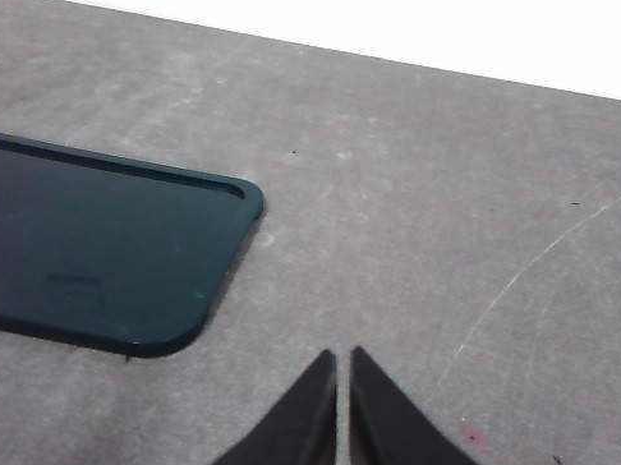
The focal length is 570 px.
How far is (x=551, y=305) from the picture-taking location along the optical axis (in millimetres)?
334

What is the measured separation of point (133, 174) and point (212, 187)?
54 mm

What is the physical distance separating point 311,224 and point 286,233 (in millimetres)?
20

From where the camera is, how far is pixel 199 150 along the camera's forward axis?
44.6cm

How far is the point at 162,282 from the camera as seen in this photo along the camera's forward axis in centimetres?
30.9

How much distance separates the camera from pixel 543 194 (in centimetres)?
45.0

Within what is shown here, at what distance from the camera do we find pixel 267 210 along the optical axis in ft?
1.27

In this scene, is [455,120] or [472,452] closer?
[472,452]

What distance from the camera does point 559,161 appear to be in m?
0.51

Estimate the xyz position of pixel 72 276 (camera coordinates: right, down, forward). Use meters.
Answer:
(-0.123, 0.023, 0.305)

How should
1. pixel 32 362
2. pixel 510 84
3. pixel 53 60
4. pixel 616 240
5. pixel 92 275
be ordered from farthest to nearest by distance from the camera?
pixel 510 84
pixel 53 60
pixel 616 240
pixel 92 275
pixel 32 362

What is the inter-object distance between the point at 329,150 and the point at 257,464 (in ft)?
1.33

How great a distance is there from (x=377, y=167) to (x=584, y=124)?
0.28 m

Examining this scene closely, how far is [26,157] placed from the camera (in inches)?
15.70

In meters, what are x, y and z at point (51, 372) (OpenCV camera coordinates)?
(-0.112, 0.061, 0.258)

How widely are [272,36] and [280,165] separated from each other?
0.32 metres

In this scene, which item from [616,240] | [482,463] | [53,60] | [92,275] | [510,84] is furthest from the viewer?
[510,84]

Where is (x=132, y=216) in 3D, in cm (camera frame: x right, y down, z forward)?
(-10.8, -1.0, 35.6)

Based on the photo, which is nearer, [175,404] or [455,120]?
[175,404]

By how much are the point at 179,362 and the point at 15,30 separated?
50.3 cm

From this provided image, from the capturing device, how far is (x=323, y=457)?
0.10 metres

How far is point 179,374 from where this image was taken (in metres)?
0.26

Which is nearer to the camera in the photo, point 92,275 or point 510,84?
point 92,275
